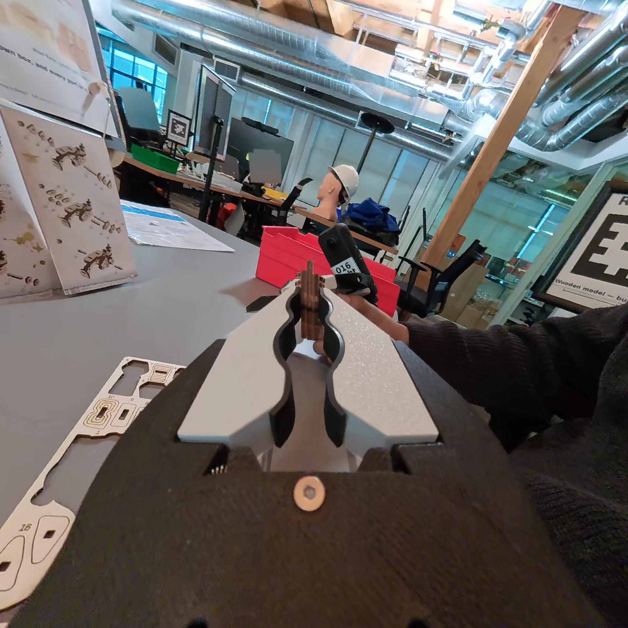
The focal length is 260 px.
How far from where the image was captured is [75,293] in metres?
0.283

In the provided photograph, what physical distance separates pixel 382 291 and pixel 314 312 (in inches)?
14.43

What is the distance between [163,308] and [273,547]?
331 millimetres

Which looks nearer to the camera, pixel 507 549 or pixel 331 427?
pixel 507 549

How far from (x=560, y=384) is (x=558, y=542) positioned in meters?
0.214

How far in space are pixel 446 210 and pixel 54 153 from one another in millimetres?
5384

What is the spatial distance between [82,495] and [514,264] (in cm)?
591.5

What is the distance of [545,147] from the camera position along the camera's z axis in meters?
3.137

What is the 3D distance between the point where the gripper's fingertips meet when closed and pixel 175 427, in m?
0.103

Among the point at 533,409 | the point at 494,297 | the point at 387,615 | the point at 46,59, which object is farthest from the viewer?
the point at 494,297

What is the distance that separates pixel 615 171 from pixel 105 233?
455.0 cm

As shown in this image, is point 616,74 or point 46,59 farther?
point 616,74

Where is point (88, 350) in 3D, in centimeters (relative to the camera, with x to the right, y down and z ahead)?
(-19.1, 3.1, 22.3)

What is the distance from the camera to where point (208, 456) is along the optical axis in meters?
0.060

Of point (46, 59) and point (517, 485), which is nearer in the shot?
point (517, 485)

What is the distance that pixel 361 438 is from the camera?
6.9 centimetres

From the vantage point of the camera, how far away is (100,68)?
32.7cm

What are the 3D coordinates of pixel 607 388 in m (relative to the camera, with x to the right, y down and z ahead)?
(0.274, 0.070, 0.246)

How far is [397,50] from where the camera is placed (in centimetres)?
349.1

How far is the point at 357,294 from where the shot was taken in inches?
12.57

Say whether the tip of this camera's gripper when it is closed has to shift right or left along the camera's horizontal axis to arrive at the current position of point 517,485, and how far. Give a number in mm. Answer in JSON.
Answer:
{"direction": "right", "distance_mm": 43}

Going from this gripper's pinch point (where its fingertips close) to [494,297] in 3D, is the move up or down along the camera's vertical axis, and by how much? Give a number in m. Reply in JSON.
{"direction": "up", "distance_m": 0.256}

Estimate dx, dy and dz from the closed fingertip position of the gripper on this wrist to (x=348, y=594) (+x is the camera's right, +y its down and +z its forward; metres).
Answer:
(0.005, 0.056, -0.114)

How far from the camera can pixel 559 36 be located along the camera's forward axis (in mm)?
2034

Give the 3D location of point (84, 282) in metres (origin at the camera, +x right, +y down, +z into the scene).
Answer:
(-0.250, -0.035, 0.286)

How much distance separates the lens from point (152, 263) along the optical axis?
1.387 feet

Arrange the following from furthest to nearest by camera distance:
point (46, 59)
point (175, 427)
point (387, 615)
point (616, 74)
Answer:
point (616, 74)
point (46, 59)
point (175, 427)
point (387, 615)
